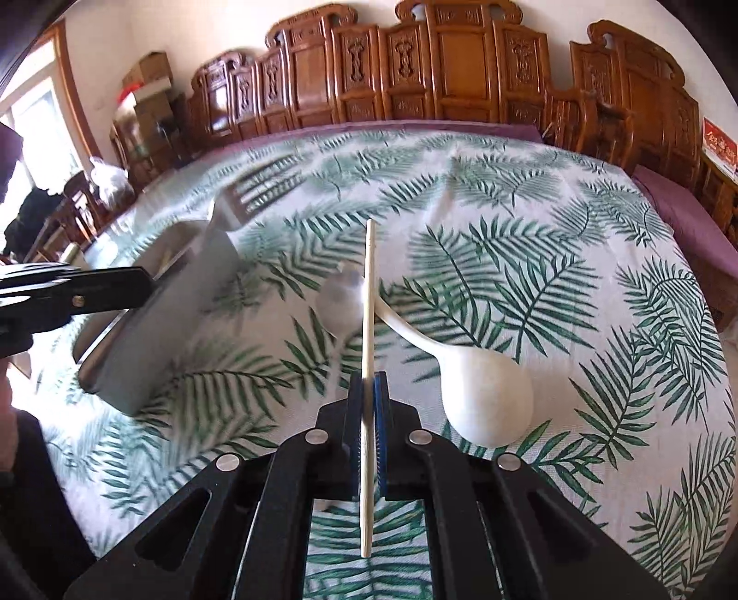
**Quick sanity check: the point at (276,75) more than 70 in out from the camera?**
Nope.

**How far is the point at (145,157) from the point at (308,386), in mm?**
Approximately 1994 mm.

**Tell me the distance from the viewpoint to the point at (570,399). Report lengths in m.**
Approximately 0.14 m.

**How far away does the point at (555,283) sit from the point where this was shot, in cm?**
Approximately 20 cm.

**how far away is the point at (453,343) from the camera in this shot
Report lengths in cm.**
Approximately 18 cm.

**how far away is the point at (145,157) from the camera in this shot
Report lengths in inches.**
Approximately 47 in.

